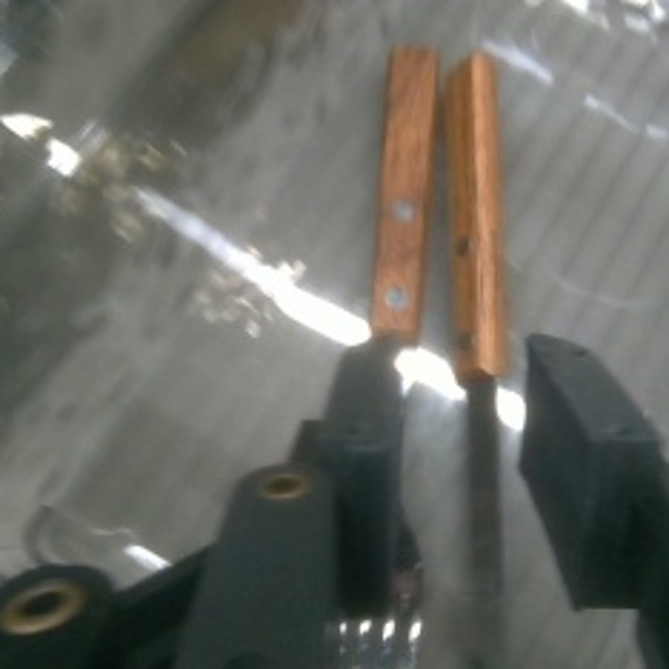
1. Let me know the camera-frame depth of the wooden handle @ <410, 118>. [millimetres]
Close to 185 millimetres.
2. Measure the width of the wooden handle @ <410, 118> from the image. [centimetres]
It measures about 1.4 centimetres.
